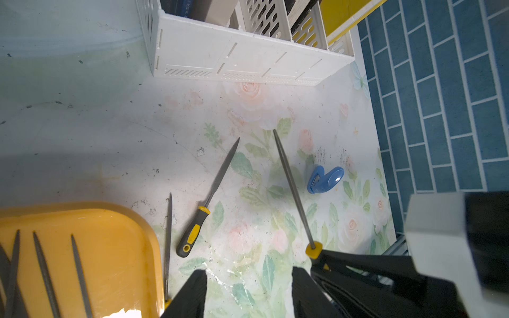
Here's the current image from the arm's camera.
nearer to end effector the tall white desk organiser near <248, 60> vs the tray near <110, 247>	The tray
